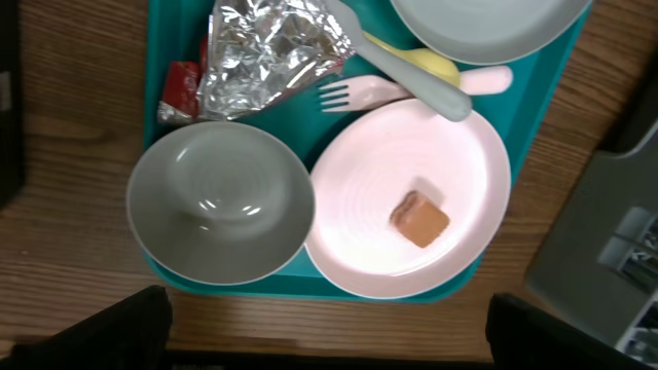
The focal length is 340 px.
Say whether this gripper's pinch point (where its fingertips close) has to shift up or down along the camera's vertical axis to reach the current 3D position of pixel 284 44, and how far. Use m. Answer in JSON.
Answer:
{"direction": "up", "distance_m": 0.113}

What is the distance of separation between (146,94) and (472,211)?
28.5 centimetres

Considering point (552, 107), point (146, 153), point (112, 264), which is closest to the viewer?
point (146, 153)

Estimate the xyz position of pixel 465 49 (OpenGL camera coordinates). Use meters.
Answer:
(0.101, 0.102, -0.249)

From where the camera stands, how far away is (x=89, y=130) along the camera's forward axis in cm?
23.1

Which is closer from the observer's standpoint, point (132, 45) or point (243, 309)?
point (132, 45)

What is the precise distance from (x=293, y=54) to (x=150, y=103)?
0.10 meters

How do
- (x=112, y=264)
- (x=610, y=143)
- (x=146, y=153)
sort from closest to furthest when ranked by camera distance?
1. (x=146, y=153)
2. (x=112, y=264)
3. (x=610, y=143)

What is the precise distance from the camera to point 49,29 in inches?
8.07

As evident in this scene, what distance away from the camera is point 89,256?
0.876 ft

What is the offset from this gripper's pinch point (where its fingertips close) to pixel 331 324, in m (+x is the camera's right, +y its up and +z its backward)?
(0.003, -0.110, -0.252)

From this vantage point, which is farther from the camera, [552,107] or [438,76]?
[552,107]

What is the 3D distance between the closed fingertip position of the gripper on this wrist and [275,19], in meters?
0.15

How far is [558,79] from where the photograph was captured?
0.885ft

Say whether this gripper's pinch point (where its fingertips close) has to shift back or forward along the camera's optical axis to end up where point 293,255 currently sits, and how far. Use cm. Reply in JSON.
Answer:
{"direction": "forward", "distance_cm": 15.0}

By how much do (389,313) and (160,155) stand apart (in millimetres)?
273

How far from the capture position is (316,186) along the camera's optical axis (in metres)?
0.27

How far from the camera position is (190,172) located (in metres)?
0.25

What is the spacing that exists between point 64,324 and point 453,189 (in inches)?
14.27

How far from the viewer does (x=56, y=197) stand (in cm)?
24.4

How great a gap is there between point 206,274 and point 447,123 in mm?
223

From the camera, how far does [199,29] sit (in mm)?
218

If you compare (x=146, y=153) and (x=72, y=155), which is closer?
(x=146, y=153)

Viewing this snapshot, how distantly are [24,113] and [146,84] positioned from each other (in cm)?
8.0

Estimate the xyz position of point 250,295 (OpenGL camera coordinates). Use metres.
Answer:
(-0.069, -0.095, -0.290)

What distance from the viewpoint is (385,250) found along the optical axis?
1.033 feet

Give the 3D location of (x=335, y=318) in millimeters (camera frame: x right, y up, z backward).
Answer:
(6, -136, -344)
